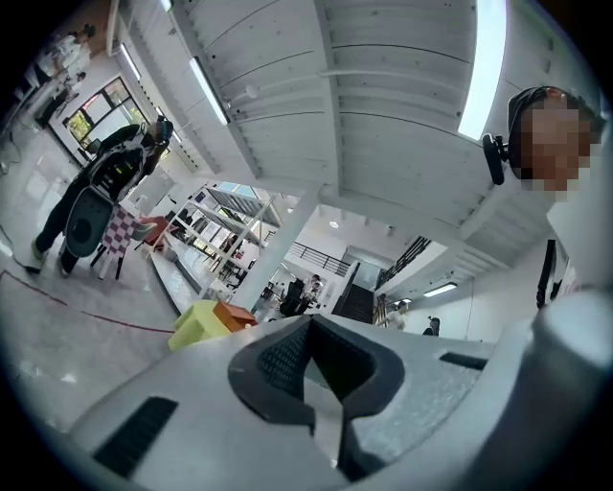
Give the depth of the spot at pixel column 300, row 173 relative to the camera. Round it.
Depth: 260 centimeters.
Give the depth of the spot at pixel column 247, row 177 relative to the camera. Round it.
Depth: 328 centimeters.
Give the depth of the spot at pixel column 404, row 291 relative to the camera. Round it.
Depth: 444 centimeters.
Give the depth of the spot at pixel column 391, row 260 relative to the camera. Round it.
Depth: 750 centimeters.
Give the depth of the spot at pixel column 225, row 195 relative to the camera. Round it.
Depth: 240 centimeters.
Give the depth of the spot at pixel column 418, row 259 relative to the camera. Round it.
Depth: 296 centimeters.
